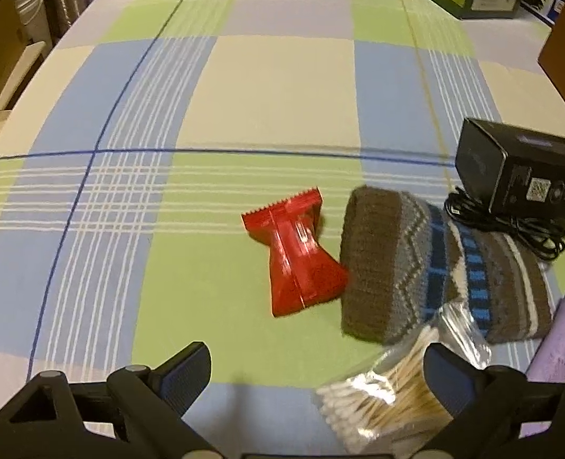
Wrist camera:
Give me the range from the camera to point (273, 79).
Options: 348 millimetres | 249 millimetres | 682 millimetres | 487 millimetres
348 millimetres
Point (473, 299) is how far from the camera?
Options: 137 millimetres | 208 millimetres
208 millimetres
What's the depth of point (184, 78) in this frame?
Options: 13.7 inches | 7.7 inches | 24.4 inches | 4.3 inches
13.7 inches
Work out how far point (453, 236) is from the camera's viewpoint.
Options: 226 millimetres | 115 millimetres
226 millimetres
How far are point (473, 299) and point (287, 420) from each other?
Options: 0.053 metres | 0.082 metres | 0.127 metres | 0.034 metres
0.127 metres
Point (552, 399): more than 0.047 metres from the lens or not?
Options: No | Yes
Yes
